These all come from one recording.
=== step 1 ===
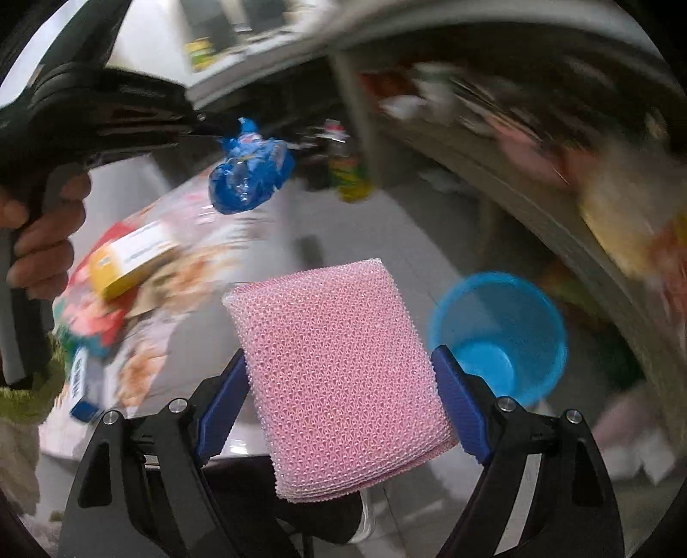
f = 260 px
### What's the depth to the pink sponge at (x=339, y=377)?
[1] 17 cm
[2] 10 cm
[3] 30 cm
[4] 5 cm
[2] 10 cm

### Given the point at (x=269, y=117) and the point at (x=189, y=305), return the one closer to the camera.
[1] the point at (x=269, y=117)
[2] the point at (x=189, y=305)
[2] the point at (x=189, y=305)

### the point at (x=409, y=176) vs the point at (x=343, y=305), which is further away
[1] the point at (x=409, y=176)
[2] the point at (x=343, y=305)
[1] the point at (x=409, y=176)

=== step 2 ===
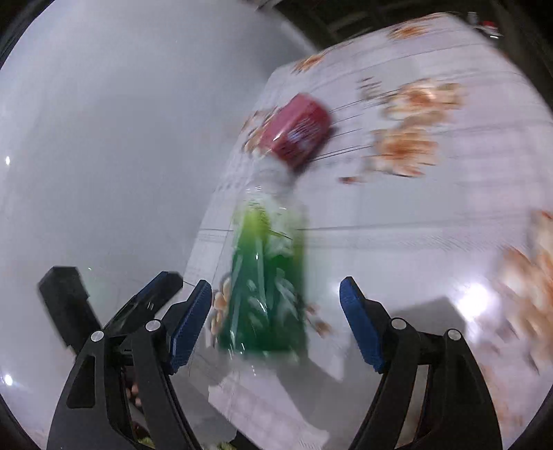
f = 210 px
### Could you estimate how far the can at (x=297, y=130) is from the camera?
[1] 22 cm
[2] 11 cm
[1] 22 cm

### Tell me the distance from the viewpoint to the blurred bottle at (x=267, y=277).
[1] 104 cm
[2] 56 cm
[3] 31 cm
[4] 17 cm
[4] 17 cm

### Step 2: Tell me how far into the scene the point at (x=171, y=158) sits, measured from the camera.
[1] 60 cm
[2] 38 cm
[2] 38 cm

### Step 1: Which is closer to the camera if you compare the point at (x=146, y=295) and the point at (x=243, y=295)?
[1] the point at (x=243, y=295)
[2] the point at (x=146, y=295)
[1] the point at (x=243, y=295)

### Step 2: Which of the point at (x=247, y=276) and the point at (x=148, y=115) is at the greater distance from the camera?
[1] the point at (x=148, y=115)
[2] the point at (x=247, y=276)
[1] the point at (x=148, y=115)

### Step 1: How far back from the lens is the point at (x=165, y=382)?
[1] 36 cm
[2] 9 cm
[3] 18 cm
[3] 18 cm

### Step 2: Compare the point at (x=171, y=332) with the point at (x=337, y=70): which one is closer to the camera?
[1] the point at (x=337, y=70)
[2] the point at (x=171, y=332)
[2] the point at (x=171, y=332)

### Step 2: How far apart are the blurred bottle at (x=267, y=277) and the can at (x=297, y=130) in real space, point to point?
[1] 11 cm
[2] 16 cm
[2] 16 cm

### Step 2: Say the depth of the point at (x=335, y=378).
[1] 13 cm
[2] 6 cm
[1] 13 cm

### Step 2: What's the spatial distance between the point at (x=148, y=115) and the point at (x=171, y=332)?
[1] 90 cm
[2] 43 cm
[2] 43 cm

